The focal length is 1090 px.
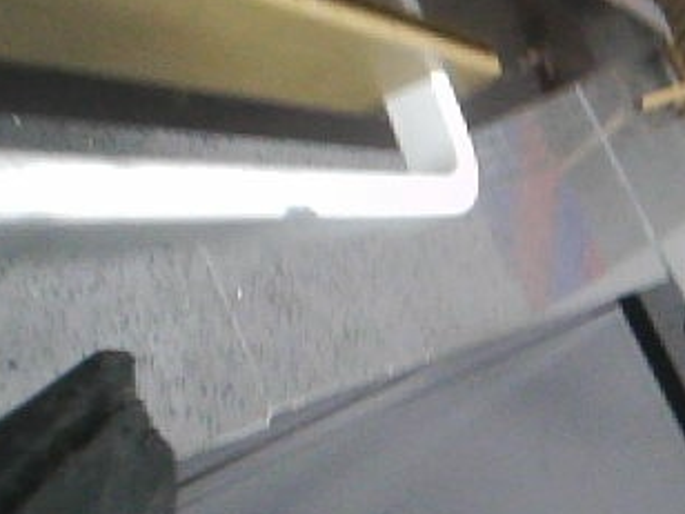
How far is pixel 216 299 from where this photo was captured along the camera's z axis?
396mm

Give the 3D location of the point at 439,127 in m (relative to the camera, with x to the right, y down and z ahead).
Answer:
(0.019, -0.026, 0.217)

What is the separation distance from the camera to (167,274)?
0.38 metres

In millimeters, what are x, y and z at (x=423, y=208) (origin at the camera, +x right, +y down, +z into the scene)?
(14, -9, 191)

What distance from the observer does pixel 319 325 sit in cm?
44.4

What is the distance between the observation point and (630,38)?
259 mm

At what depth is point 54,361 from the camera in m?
0.32

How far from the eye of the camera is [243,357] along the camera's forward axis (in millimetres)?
394

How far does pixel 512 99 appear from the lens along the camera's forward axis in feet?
0.90

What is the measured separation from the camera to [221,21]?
0.15 meters

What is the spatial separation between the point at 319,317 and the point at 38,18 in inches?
12.68

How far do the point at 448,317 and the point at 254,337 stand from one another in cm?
17.0

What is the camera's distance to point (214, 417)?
1.202ft

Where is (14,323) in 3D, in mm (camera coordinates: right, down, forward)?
(-89, 18, 314)

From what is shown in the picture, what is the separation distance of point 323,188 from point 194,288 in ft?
0.76
